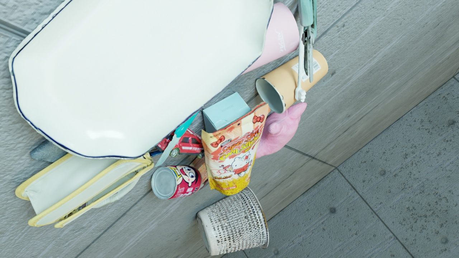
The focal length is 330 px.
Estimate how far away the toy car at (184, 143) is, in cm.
56.9
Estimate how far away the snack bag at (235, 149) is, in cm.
61.2
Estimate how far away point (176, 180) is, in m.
0.656
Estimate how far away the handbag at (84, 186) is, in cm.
49.4
